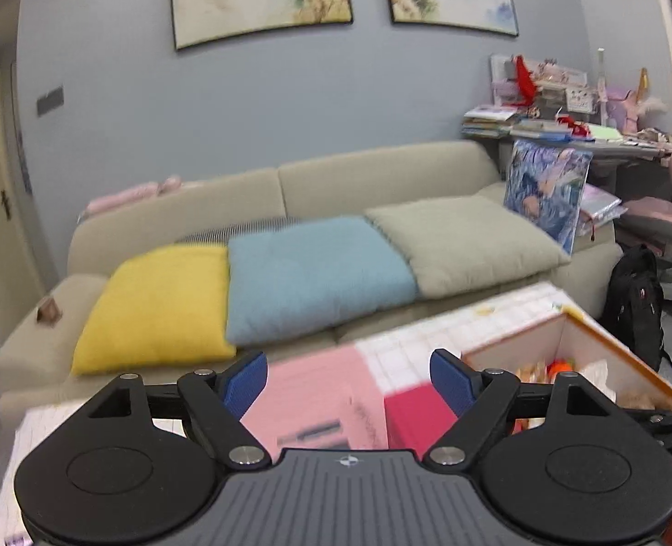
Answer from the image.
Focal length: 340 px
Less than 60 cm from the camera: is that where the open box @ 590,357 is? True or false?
True.
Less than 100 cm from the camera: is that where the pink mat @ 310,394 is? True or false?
True.
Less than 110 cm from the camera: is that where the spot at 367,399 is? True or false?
True.
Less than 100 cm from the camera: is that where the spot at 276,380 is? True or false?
True.
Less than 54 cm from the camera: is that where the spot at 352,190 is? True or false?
False.
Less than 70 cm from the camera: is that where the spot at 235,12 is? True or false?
False.
